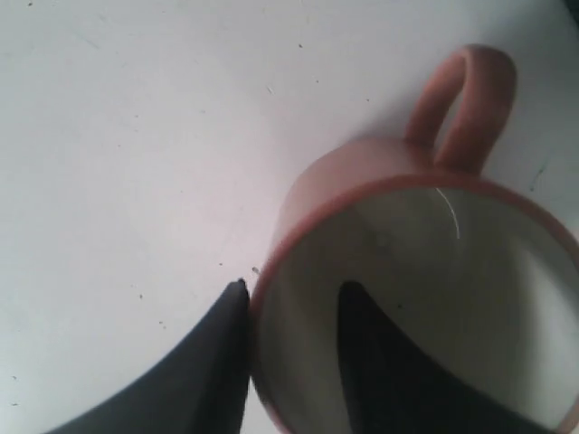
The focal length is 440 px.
Less than 40 centimetres between the lens and the surface at (466, 23)? Answer: yes
What's the depth of the surface at (316, 138) in this frame (centimetres)? Answer: 18.1 centimetres
Could you estimate how far the surface at (172, 102) is from the camera (centimetres)? Answer: 18.5 centimetres
